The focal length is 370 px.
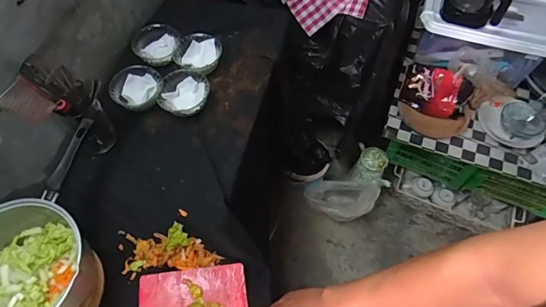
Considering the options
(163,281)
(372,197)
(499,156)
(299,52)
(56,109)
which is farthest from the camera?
(372,197)

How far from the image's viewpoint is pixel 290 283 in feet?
4.621

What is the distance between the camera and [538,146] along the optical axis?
1.185 m

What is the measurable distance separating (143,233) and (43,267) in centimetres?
17.9

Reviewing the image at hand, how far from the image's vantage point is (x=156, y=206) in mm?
696

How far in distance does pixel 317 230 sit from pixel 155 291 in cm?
91.3

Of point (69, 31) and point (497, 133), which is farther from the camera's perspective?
point (497, 133)

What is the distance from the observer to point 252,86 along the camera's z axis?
832 mm

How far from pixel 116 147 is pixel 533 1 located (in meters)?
1.327

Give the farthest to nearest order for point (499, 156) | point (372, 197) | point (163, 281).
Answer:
point (372, 197) > point (499, 156) > point (163, 281)

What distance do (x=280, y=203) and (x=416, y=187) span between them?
0.537 metres

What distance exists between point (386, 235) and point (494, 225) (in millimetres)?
409

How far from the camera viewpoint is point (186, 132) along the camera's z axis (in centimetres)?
76.6

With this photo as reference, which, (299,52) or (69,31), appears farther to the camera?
(299,52)

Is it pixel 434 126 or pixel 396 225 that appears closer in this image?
pixel 434 126

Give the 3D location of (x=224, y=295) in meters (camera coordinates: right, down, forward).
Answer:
(-0.086, 0.245, 0.645)

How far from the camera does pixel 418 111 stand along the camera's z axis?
122.2 cm

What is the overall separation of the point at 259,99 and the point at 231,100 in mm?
69

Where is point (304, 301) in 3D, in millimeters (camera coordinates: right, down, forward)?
(44, 216, 558)

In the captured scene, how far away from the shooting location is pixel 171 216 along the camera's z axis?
68.9 cm

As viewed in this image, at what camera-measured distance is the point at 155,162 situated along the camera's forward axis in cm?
73.3

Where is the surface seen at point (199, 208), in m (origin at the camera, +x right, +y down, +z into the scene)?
(-0.138, 0.102, 0.684)

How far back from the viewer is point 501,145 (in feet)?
3.949
